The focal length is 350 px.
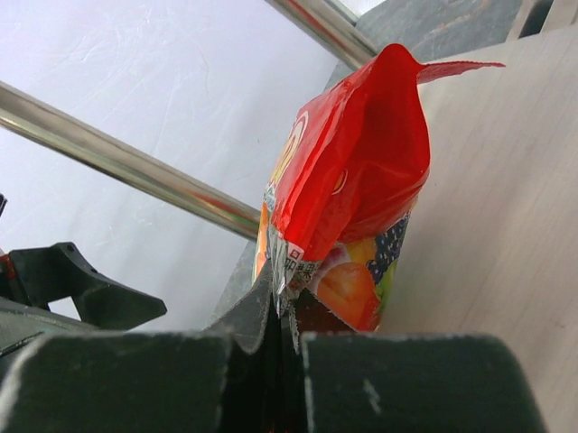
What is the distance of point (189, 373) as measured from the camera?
3.6 centimetres

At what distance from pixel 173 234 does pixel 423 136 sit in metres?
0.594

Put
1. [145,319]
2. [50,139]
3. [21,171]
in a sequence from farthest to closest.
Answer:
[21,171] → [145,319] → [50,139]

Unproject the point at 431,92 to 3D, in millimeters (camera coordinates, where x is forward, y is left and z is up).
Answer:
(259, -106, 92)

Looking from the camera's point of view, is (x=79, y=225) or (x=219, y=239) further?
(x=219, y=239)

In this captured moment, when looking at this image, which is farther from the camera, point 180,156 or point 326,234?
point 180,156

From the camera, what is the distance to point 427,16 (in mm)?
436

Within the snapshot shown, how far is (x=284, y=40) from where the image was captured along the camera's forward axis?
654mm

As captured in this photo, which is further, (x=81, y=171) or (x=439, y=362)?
(x=81, y=171)

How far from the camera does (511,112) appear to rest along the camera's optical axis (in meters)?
0.191

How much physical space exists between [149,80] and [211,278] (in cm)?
36.8

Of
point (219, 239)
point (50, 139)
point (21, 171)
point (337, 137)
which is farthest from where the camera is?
point (219, 239)

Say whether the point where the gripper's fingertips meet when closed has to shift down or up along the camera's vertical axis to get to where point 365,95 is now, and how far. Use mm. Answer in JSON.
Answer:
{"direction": "up", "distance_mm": 54}

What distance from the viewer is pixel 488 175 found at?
0.187m

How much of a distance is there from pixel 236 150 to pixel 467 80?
0.476 m

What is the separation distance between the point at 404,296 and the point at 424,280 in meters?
0.015

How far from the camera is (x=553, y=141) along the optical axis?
16.5 centimetres

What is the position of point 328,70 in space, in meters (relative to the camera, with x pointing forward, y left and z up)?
(0.694, -0.080, 0.289)

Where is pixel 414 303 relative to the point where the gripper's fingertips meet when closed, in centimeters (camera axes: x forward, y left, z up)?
(4.2, -7.1, -2.6)

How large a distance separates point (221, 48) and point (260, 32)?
0.262ft

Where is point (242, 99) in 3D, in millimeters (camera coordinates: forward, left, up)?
(644, 82, 215)

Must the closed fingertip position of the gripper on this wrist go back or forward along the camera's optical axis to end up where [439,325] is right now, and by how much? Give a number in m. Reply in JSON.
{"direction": "forward", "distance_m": 0.025}

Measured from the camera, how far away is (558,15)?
27.2 centimetres

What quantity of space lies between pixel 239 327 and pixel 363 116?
2.54 inches

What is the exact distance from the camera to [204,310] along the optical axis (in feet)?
2.250

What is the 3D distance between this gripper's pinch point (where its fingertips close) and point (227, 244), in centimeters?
54.3

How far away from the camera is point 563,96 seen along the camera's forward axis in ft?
0.559
